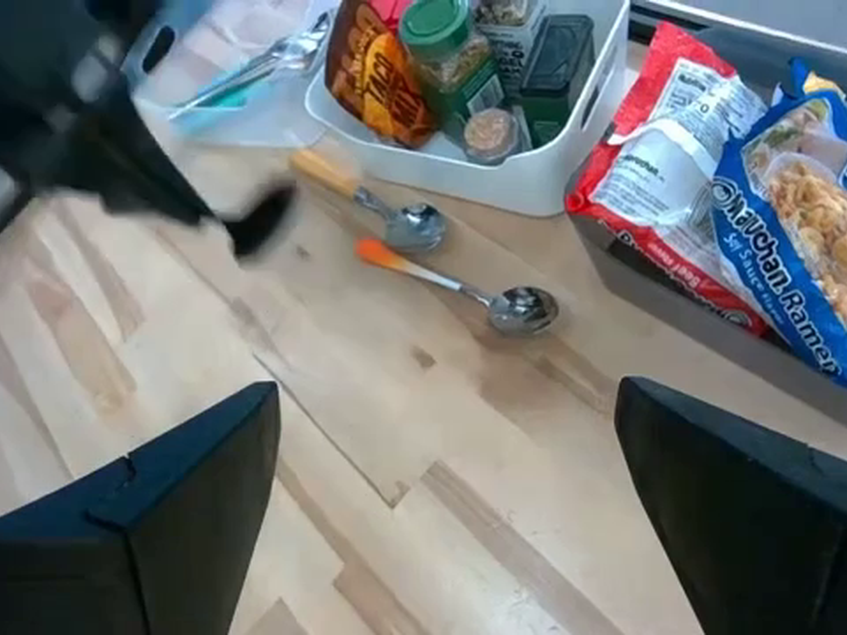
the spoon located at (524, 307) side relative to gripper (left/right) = right
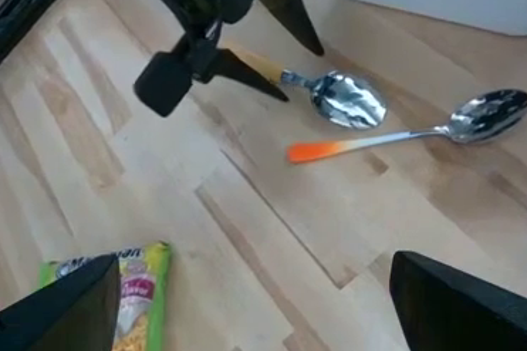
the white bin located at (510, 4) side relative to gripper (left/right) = right
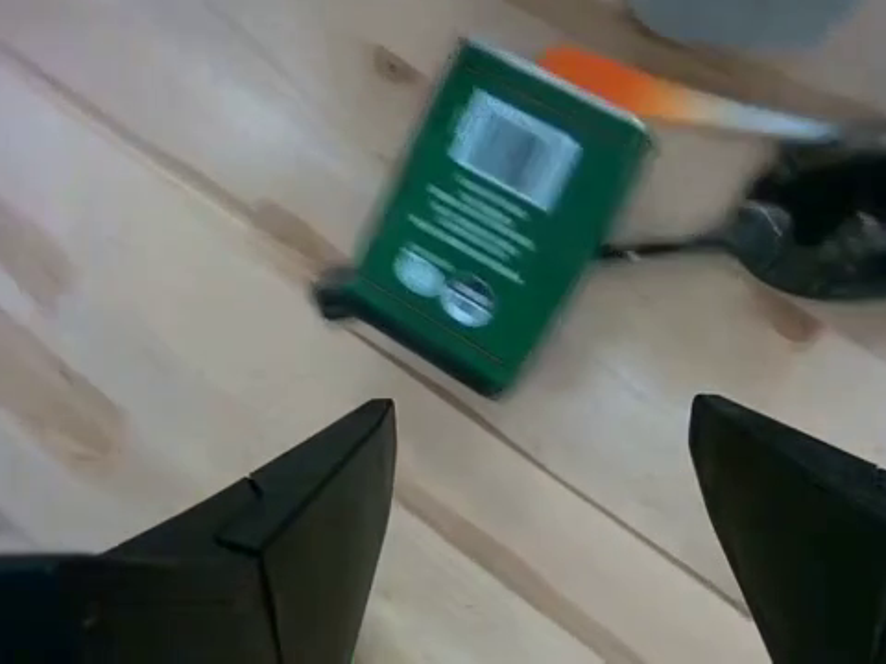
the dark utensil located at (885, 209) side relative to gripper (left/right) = right
